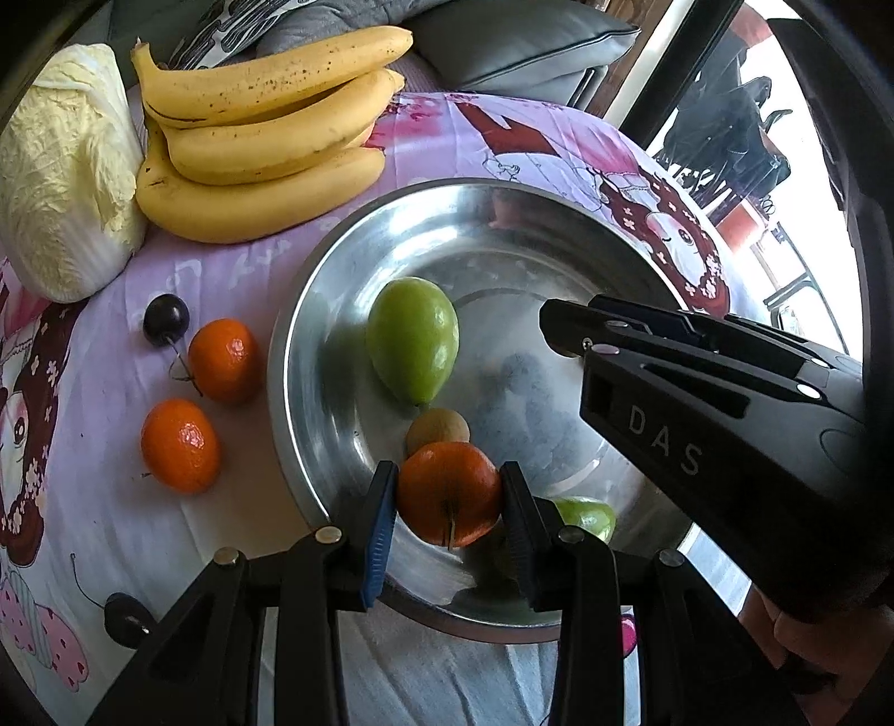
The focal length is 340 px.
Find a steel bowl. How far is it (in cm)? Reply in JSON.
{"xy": [313, 291], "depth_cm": 13.4}
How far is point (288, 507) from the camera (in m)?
0.128
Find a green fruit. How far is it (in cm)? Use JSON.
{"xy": [414, 338], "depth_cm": 13.3}
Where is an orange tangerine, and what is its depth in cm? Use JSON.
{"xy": [448, 500], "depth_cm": 10.3}
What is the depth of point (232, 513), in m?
0.121
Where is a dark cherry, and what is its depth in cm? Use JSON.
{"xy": [166, 320], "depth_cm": 12.8}
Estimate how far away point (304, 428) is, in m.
0.119
